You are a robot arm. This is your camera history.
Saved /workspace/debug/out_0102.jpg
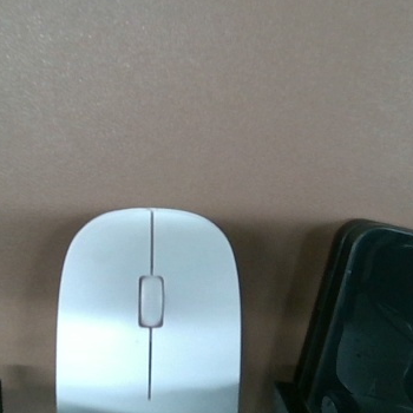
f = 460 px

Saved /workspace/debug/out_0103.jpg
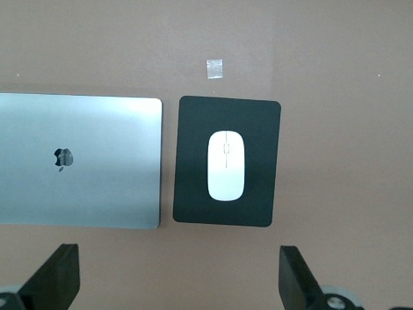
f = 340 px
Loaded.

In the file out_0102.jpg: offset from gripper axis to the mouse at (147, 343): right: 0.005 m, then up: 0.025 m
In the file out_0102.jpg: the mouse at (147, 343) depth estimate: 0.144 m
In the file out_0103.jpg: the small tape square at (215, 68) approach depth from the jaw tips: 0.385 m
